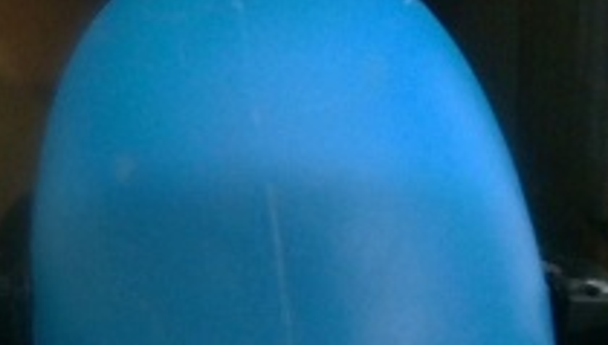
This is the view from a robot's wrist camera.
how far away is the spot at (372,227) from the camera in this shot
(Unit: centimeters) ~6.8 cm
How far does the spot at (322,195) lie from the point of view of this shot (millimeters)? ~68 mm
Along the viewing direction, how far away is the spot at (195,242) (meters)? ~0.066 m
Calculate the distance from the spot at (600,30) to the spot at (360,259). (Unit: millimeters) ~41 mm
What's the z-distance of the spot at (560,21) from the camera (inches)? ~3.5 in
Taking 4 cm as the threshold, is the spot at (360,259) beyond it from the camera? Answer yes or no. yes
